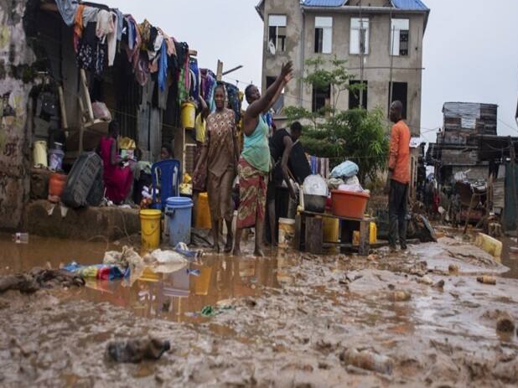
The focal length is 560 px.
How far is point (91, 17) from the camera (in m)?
8.469
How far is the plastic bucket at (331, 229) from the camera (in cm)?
807.0
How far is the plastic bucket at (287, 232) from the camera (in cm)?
782.8
